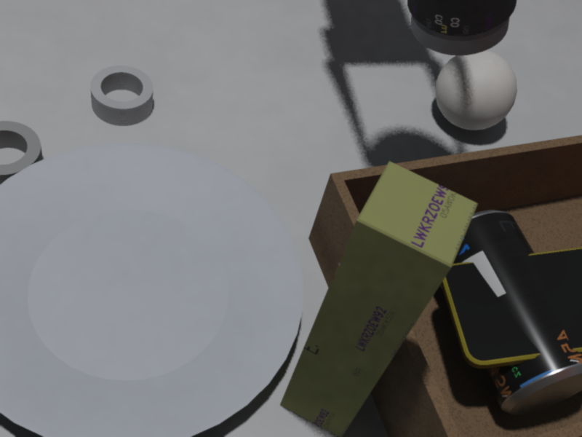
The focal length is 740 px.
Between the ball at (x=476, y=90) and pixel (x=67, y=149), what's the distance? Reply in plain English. Around 32.0 centimetres.
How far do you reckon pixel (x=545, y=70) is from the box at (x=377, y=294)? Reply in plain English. 45.9 centimetres
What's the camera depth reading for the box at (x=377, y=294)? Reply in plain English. 33.3 centimetres from the camera.
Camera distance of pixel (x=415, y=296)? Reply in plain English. That's 32.1 centimetres.
